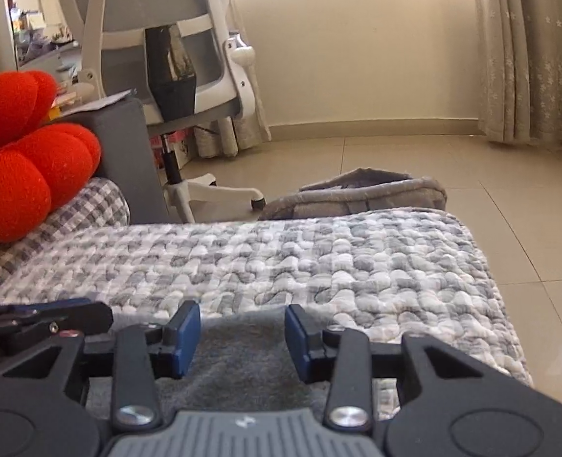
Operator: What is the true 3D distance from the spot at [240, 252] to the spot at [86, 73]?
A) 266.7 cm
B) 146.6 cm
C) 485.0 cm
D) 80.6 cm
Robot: D
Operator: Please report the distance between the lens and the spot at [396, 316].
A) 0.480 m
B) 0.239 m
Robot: B
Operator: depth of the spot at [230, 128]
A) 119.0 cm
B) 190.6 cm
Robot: B
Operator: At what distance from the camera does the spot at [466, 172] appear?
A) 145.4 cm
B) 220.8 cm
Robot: A
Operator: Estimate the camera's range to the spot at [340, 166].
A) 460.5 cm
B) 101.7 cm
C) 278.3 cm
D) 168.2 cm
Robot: D
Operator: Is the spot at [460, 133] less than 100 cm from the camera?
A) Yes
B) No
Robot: B
